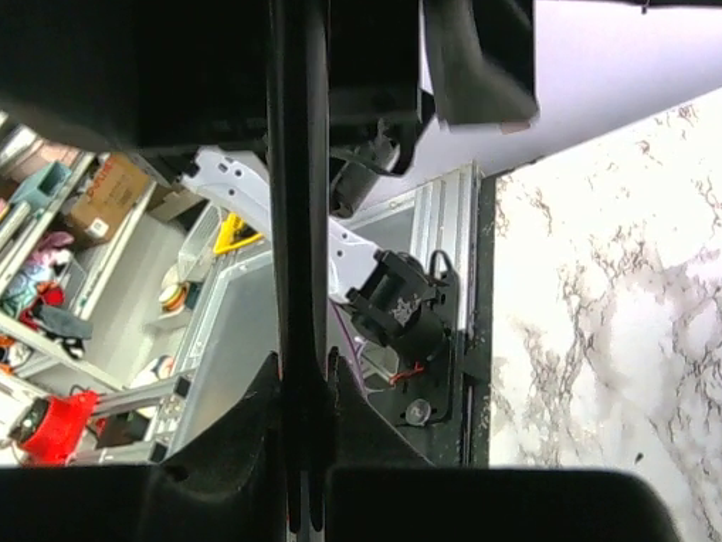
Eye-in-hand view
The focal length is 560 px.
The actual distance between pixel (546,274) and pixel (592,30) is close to 27.6 centimeters.
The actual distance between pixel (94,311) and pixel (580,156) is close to 209.1 centimeters.
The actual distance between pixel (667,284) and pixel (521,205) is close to 21.9 centimeters.
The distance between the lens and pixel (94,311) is 224.0 centimeters.
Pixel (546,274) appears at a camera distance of 61.4 centimeters.
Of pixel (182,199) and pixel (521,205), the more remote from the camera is pixel (182,199).
